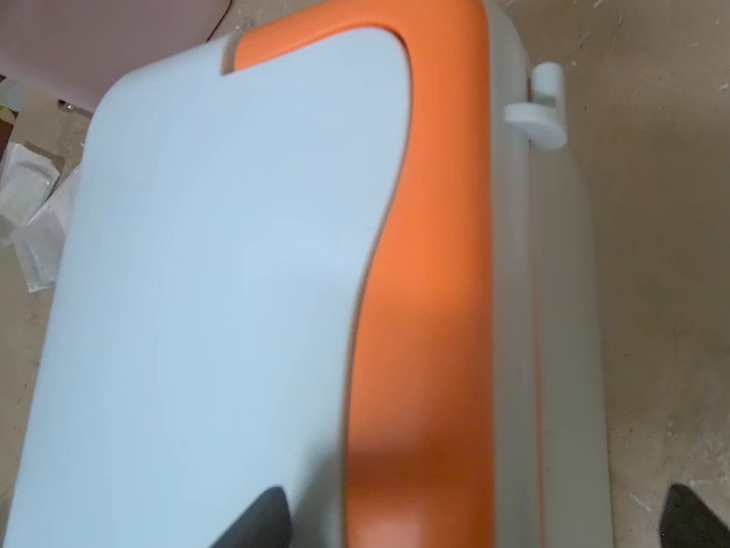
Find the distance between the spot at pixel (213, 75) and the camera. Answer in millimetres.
Roughly 156 mm.
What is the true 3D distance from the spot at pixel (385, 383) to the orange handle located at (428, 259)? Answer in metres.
Roughly 0.025 m.
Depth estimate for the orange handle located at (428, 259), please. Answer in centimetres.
Roughly 9.9 cm.
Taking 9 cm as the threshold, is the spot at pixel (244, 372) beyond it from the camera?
Yes.
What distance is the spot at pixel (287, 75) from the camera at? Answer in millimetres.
Roughly 135 mm.
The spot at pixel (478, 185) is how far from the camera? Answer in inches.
Roughly 3.9 in.
